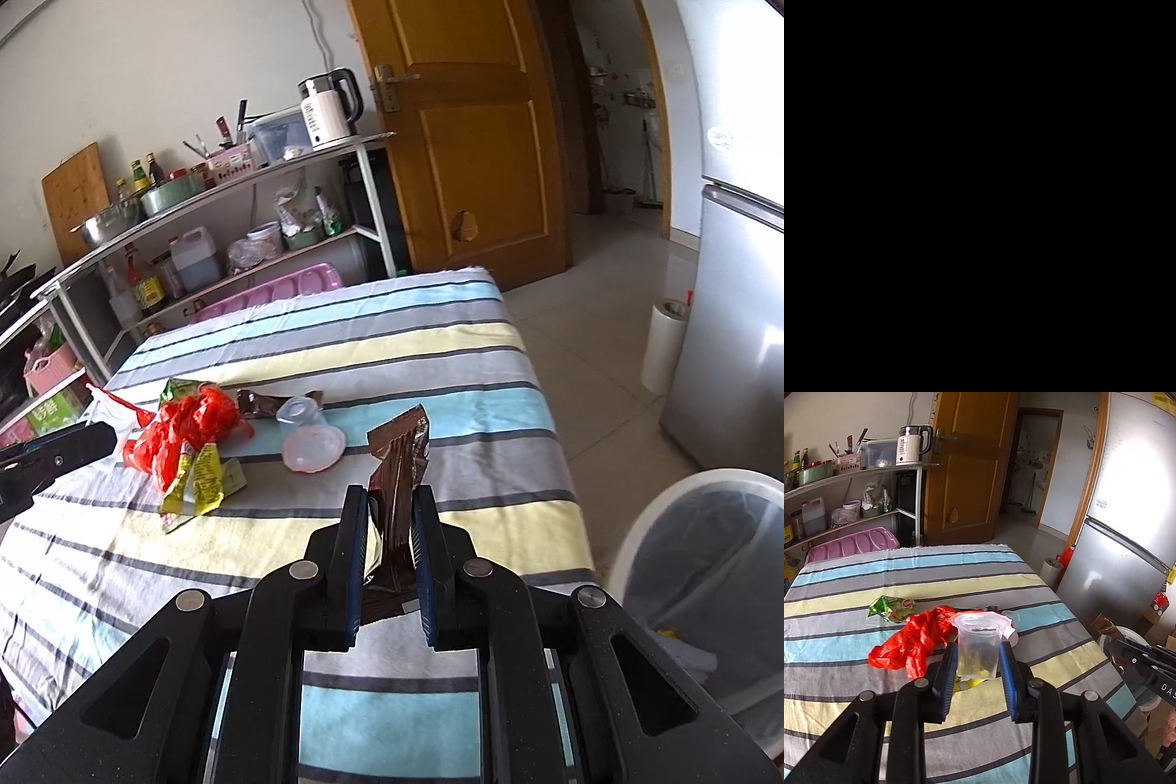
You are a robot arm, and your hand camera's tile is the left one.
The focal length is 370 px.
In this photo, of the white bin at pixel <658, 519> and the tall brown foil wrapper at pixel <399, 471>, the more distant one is the white bin.
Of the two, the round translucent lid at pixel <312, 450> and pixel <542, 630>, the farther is the round translucent lid at pixel <312, 450>.
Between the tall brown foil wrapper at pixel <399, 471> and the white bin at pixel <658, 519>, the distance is 8.5 inches.
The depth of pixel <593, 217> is 90.2 inches.
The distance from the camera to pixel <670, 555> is 9.7 inches.
